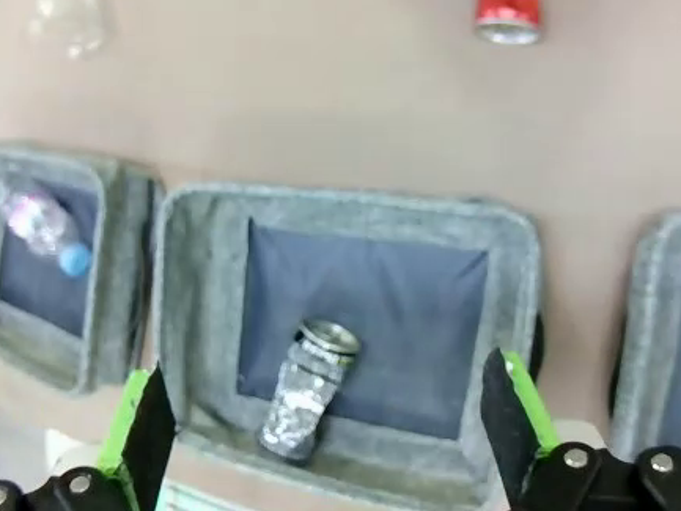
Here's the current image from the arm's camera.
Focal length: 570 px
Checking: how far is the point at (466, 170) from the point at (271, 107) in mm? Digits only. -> 195
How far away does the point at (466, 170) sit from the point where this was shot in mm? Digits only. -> 445
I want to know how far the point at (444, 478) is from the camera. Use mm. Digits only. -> 403
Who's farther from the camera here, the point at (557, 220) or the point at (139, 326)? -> point at (139, 326)
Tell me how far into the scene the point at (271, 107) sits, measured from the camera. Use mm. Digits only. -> 523
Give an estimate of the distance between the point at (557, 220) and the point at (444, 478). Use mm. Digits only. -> 209
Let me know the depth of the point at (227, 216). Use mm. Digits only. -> 474
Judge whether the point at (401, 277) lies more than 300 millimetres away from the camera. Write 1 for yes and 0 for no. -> 1
